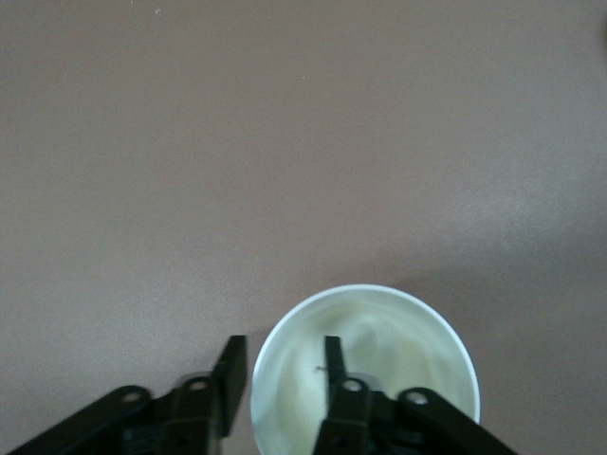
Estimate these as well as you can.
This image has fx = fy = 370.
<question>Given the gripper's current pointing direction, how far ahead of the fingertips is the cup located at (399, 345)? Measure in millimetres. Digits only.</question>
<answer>20</answer>
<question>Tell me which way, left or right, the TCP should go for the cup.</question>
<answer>right</answer>
